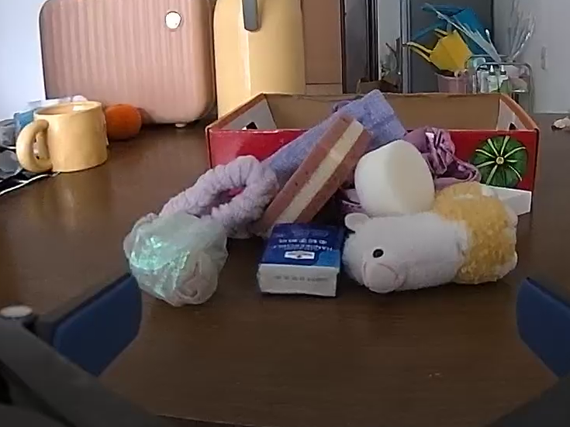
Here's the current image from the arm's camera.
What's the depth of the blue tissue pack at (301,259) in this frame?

Looks like 37.8 centimeters.

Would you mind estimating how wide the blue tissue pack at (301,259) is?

Around 5.3 centimeters, I'd say.

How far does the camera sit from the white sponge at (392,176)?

Approximately 41.5 centimeters.

